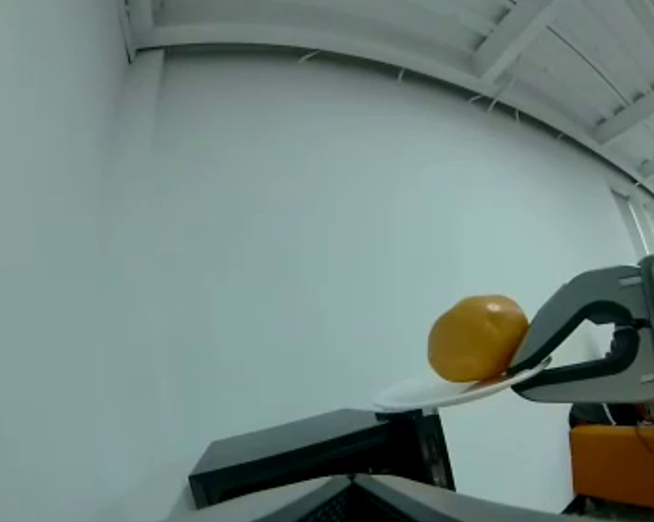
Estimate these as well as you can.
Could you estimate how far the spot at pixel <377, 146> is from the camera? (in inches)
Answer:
about 48.5 in
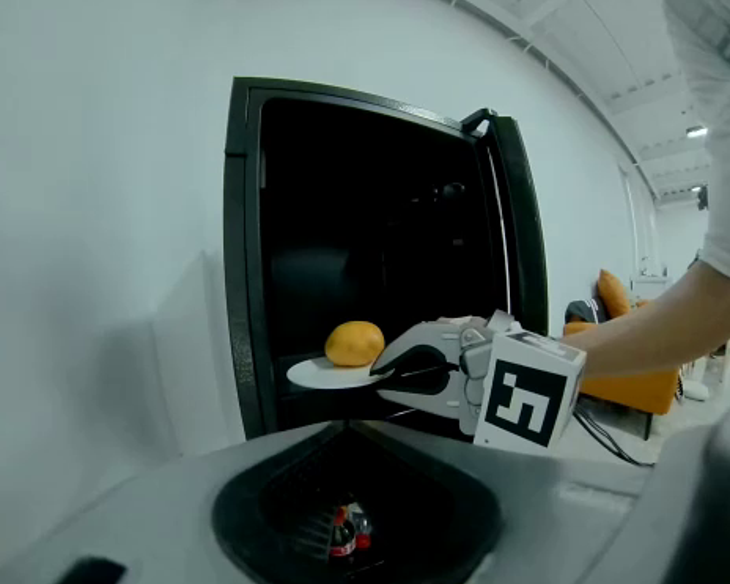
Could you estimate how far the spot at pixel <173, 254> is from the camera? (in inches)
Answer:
about 17.3 in
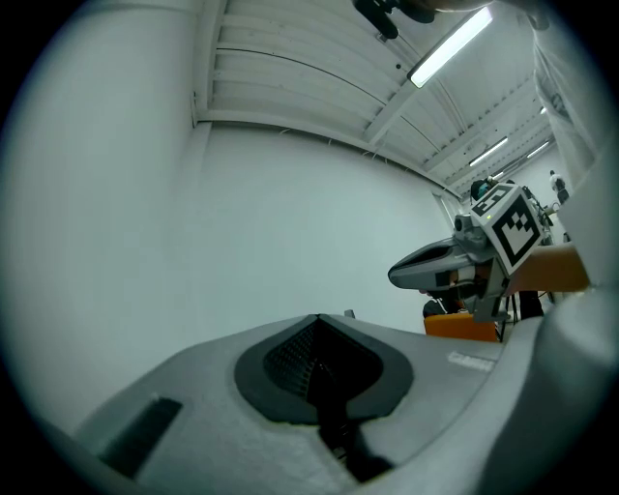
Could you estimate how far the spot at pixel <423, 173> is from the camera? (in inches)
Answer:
about 88.2 in
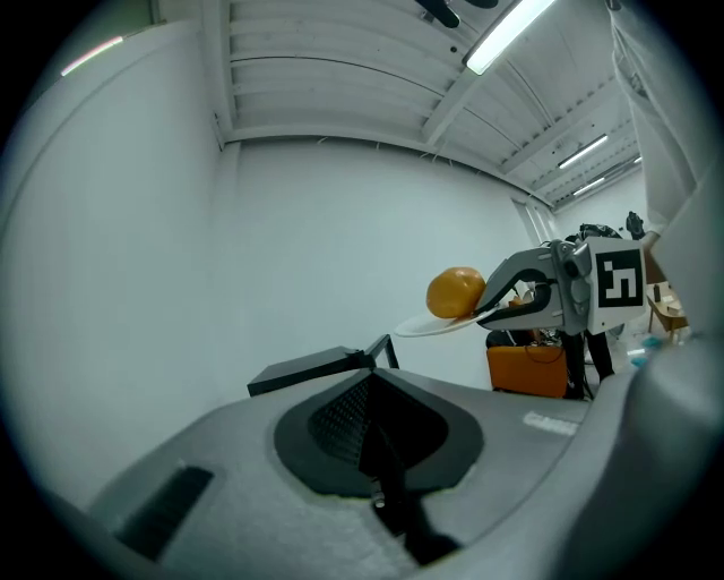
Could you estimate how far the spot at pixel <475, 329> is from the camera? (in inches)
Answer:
about 49.0 in
